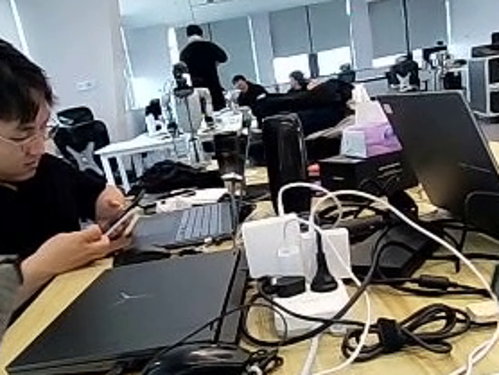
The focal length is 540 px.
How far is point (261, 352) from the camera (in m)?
0.571
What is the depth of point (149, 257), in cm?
100.5
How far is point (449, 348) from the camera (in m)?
0.523
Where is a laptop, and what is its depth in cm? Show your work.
Pixel: (139, 309)
Opposite edges: (44, 331), (243, 298)
Size in pixels = sqrt((243 - 44)^2 + (331 - 298)^2) = 202 px
Real size: about 25.9 cm
Depth = focal length * real size / size in pixels = 540 * 25.9 / 202 = 69.2 cm
